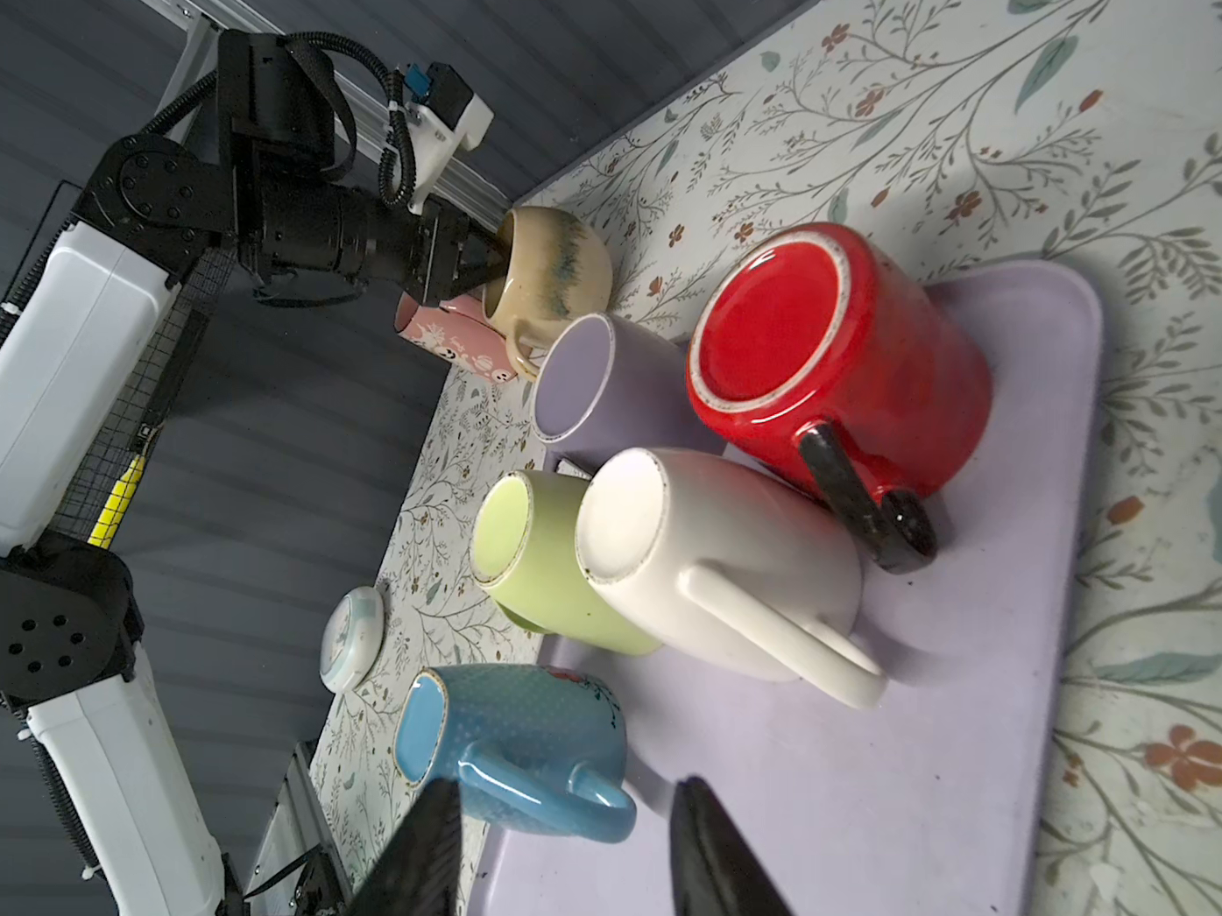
**Hooking the handle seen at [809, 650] and towing it leftward across the picture would take it which way, away from the centre or toward the centre?**
toward the centre

**If depth is the z coordinate along the optical axis, pointing away from the lens, is the depth of the handle higher than that of the beige mug seen at [558, 281]?**
no

**With +z pointing forward from the camera, does the handle have the lesser z coordinate compared with the beige mug seen at [558, 281]?**
yes

**Nudging the handle so it sits nearer the image's vertical centre line means moving it which way, left or right?**
left

